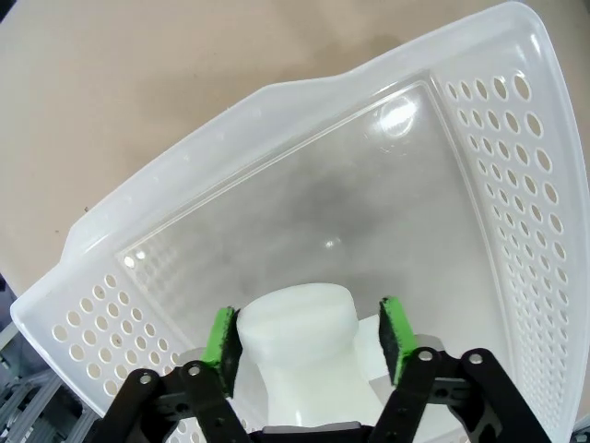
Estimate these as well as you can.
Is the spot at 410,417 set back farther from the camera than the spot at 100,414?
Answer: no
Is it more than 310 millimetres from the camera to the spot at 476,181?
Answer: no
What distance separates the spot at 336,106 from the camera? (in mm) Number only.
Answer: 66
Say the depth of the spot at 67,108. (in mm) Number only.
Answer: 140
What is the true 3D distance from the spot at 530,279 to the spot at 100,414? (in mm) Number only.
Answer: 208
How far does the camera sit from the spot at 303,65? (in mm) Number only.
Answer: 131
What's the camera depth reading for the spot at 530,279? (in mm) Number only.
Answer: 126
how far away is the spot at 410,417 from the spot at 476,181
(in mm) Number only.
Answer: 111
